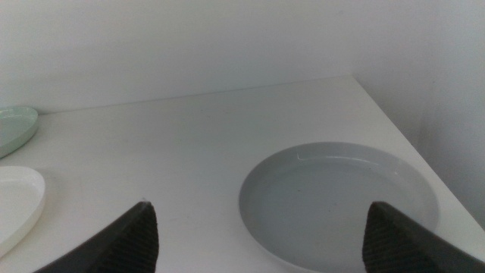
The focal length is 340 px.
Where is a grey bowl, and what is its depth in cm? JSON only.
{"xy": [342, 198], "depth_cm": 36.1}
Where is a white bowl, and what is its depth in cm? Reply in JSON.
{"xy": [15, 201], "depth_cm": 41.1}
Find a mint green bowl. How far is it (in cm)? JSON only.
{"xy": [15, 124], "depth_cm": 60.9}
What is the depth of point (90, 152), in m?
0.50
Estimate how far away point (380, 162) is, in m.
0.39
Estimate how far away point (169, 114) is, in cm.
58.0
